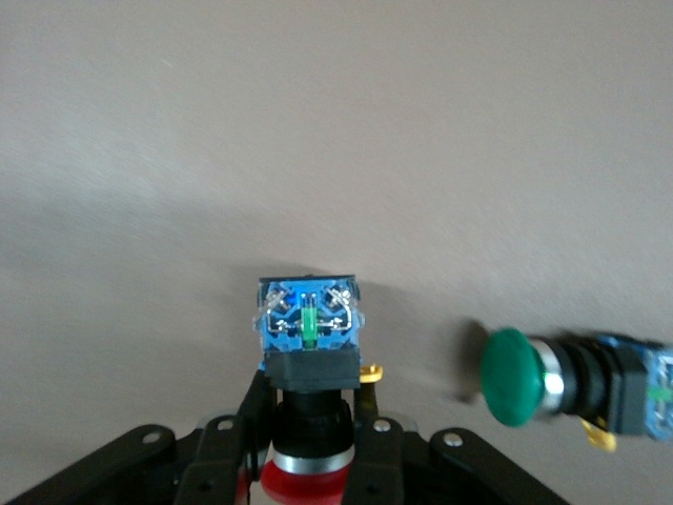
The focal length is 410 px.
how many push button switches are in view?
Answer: There are two push button switches in view.
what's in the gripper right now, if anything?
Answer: a red push button switch
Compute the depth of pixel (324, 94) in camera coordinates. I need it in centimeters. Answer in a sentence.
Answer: The camera is 17.7 centimetres from pixel (324, 94).
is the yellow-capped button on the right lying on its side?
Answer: The button on the right is lying on its side, but its cap is green, not yellow.
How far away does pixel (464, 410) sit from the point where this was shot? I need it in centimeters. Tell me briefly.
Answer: Depth: 17.8 centimetres.
